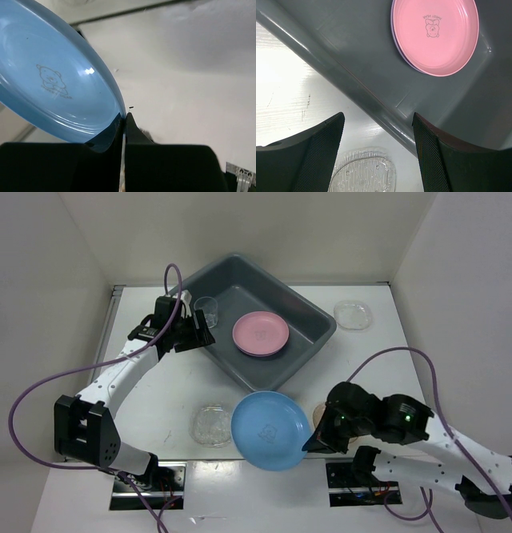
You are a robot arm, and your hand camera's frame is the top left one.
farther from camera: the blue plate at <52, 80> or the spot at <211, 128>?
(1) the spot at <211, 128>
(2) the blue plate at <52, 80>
(1)
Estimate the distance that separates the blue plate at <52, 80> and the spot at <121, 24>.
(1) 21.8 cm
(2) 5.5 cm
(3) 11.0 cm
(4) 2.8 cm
(1)
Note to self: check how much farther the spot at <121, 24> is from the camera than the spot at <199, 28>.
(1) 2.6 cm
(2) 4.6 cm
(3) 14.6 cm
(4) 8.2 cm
(4)
